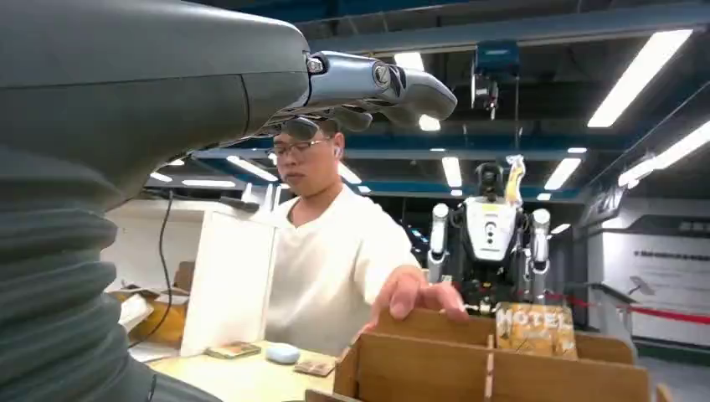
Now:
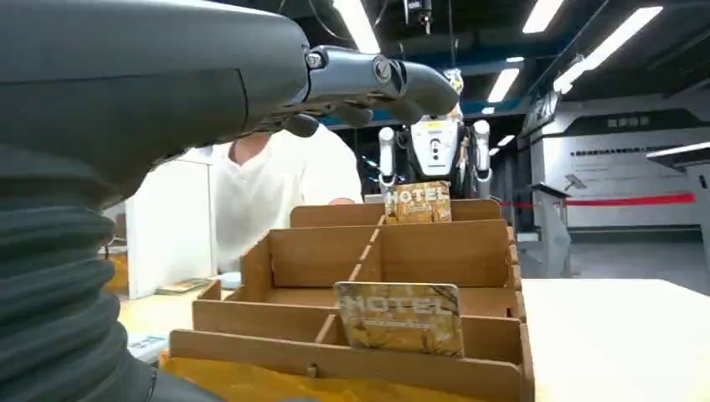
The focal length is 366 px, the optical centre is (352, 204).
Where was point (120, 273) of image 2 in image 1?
[176, 326]
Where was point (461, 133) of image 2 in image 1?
[519, 220]
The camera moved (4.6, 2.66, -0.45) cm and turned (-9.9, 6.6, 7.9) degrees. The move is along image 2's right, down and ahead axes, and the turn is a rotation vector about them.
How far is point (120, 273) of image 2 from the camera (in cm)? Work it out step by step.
Same point in image 1: (176, 326)
Lens distortion: small
Without the rotation = (176, 326) rotated by (9.9, -6.6, -7.9) degrees = (146, 290)
Disparity in x = 146 − 120 = 26 px
Pixels from centre = 146 − 352 = -206 px
Depth = (focal length × move right − pixels from centre × move ahead) ÷ disparity = (366 × 4.6 − (-206) × (-0.45)) ÷ 26 = (1683.6 − 92.7) ÷ 26 = 1590.9 ÷ 26 = 61.2 cm
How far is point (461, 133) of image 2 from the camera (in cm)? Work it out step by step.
Same point in image 1: (519, 220)
Lens distortion: small
Without the rotation = (519, 220) rotated by (9.9, -6.6, -7.9) degrees = (468, 138)
Disparity in x = 468 − 461 = 7 px, too small to triangulate
Depth by eye ≈ 210.0 cm
